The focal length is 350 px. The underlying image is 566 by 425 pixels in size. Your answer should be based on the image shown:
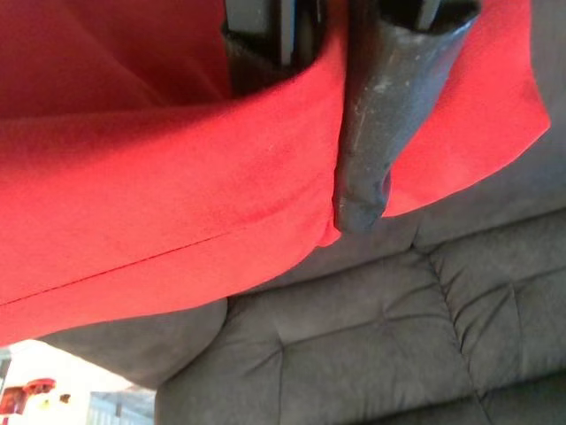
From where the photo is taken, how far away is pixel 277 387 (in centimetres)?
75.7

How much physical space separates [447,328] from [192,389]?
58.6cm

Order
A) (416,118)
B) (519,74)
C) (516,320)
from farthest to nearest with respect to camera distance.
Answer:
(516,320)
(519,74)
(416,118)

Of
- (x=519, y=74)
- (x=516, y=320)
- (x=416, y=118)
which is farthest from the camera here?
(x=516, y=320)

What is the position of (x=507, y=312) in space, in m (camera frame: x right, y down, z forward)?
(0.482, 0.210, 0.750)

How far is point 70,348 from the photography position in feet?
1.931

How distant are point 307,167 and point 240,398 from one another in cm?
80.8

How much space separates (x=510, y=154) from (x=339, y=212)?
0.053 meters

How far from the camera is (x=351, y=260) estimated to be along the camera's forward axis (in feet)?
2.568

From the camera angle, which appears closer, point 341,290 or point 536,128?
point 536,128

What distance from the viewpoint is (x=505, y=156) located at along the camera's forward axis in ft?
0.310

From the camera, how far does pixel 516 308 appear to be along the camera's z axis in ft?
2.455

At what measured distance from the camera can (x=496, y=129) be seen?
88 millimetres

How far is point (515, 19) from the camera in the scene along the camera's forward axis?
0.071m

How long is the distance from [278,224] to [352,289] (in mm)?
762

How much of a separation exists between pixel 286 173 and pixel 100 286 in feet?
0.162

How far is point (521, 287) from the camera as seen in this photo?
75.8 centimetres

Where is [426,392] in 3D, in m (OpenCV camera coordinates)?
(0.299, 0.374, 0.732)

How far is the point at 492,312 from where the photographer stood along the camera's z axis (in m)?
0.758

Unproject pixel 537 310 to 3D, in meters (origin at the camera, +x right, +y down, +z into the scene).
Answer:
(0.538, 0.201, 0.736)

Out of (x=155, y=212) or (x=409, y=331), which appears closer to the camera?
(x=155, y=212)

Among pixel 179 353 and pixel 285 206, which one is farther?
pixel 179 353
